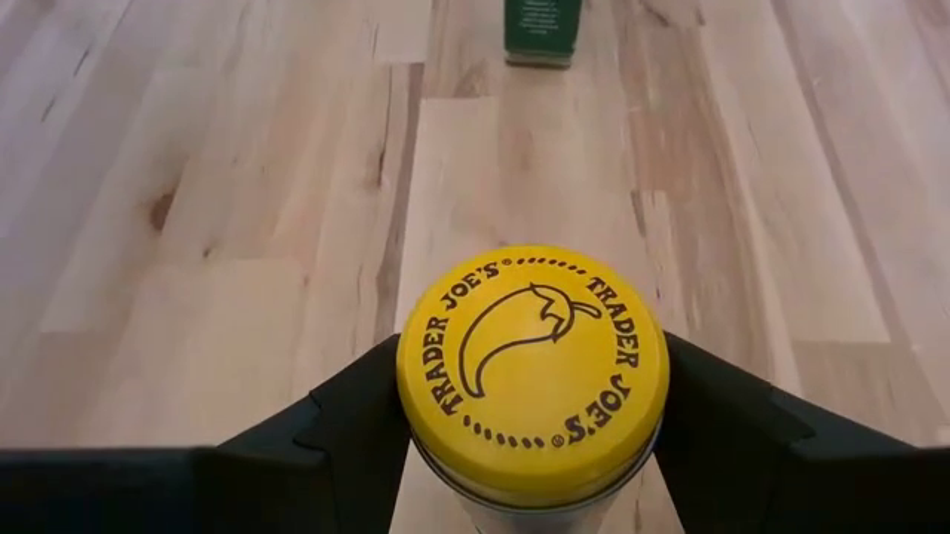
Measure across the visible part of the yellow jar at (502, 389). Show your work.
Physical size ≈ 4.4 cm
Endpoints: (400, 389), (668, 389)
Size in the image = 668 − 400 = 268 px
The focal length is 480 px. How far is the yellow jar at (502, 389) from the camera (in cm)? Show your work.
Distance = focal length × physical size ÷ size in the image = 480 × 4.4 ÷ 268 = 7.9 cm
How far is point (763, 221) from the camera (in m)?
0.24
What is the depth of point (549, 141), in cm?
26.9
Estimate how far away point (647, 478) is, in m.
0.19
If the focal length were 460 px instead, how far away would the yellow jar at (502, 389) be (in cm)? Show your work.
Distance = focal length × physical size ÷ size in the image = 460 × 4.4 ÷ 268 = 7.6 cm
